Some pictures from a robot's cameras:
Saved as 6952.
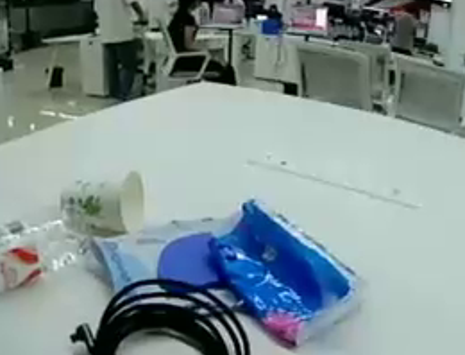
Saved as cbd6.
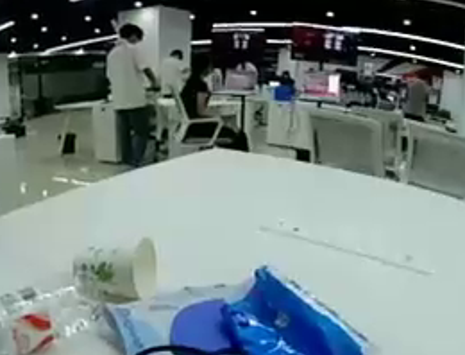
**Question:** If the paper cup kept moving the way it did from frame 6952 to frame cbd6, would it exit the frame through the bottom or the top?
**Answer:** the bottom

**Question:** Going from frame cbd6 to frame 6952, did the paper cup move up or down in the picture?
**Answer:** up

